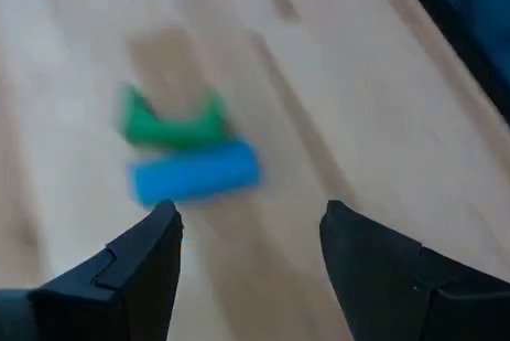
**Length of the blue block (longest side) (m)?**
0.076

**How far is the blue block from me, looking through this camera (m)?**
0.217

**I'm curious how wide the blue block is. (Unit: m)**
0.029

